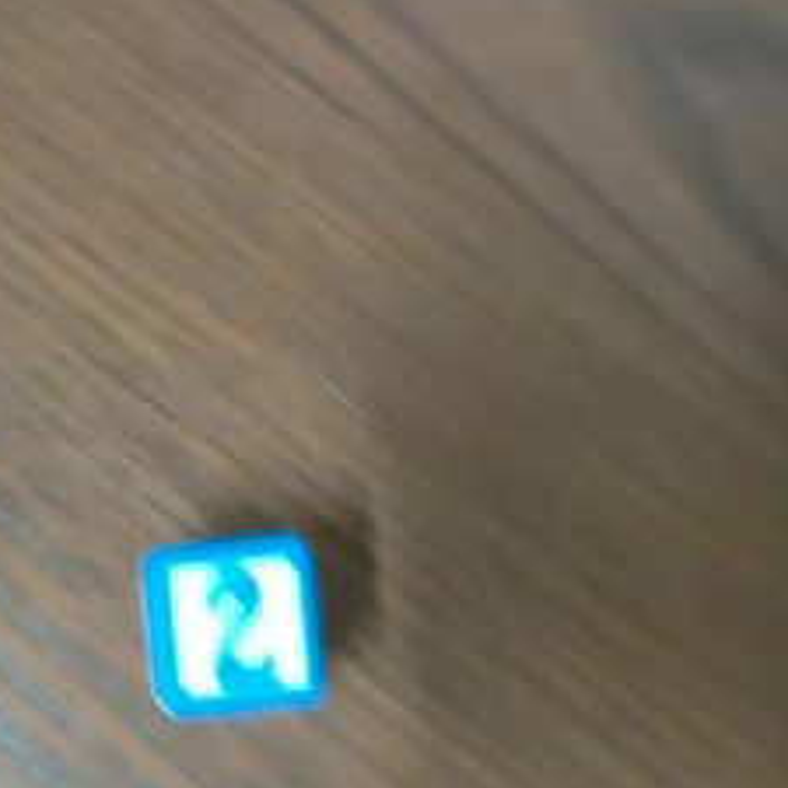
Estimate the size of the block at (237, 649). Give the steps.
Physical span ≈ 3.2 cm
Endpoints: (225, 537), (244, 714)
Span in the image = sqrt((244 - 225)^2 + (714 - 537)^2) = 178 px
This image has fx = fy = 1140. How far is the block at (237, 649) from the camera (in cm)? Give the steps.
Distance = focal length * physical span / span in the image = 1140 * 3.2 / 178 = 20.5 cm
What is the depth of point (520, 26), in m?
0.26
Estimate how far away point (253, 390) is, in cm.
24.3
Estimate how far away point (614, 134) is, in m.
0.26
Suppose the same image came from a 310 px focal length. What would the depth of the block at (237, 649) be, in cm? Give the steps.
Distance = focal length * physical span / span in the image = 310 * 3.2 / 178 = 5.6 cm
